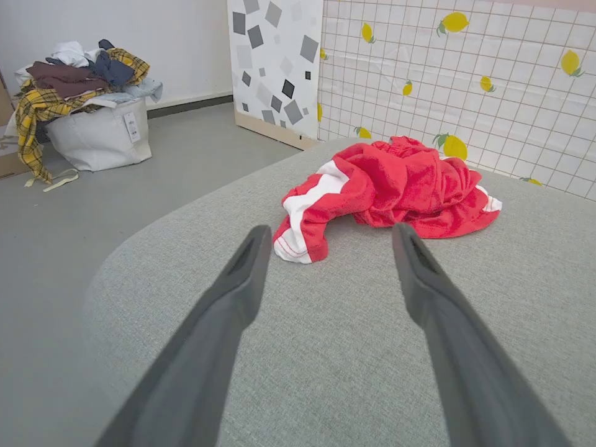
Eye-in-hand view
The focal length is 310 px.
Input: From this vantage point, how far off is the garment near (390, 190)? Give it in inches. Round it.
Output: 11 in
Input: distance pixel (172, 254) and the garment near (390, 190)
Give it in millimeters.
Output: 219 mm
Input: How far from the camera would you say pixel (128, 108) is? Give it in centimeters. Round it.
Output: 109 cm
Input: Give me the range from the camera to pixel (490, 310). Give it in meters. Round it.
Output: 0.24 m
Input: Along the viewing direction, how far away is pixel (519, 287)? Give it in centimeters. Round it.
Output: 26 cm
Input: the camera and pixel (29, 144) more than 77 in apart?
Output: nope
